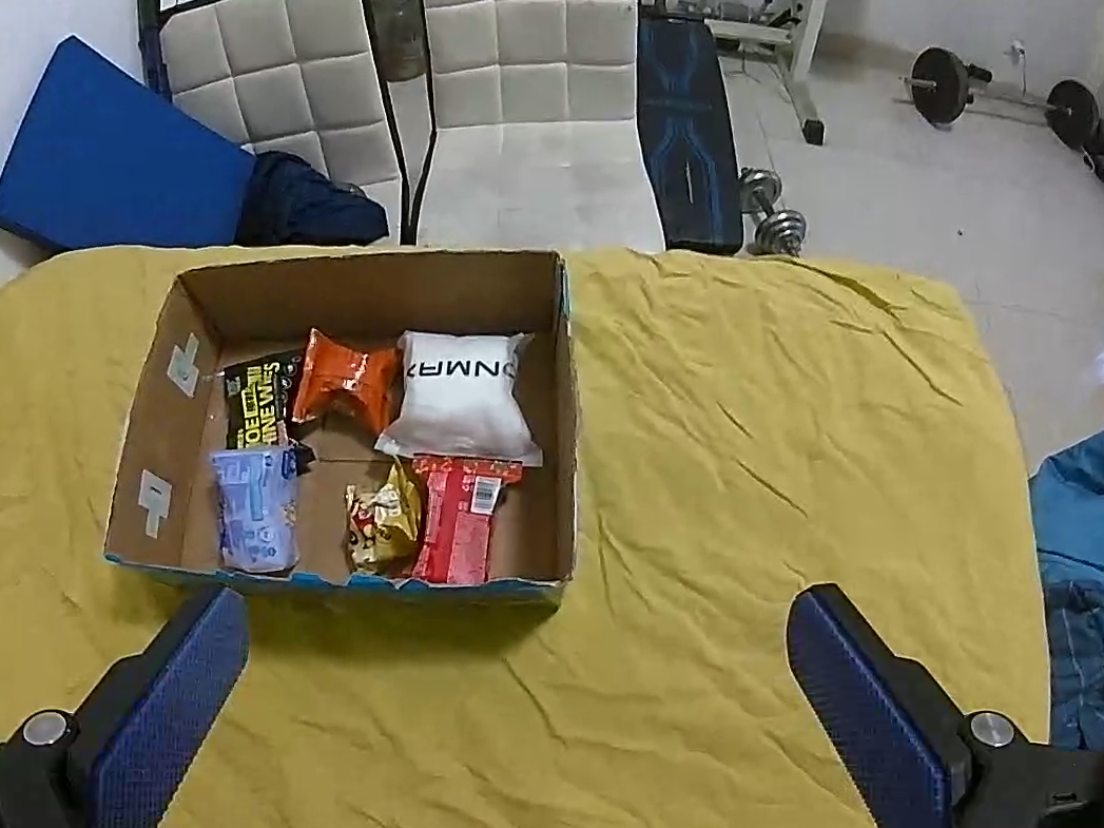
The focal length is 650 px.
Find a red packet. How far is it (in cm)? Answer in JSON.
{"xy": [464, 488], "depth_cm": 47.1}
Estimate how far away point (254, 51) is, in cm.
90.6
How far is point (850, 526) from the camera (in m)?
0.487
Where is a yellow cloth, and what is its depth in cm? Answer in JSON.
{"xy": [611, 778], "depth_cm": 41.2}
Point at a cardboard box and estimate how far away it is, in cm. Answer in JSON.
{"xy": [230, 312], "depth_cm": 54.6}
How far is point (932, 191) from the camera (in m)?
1.690
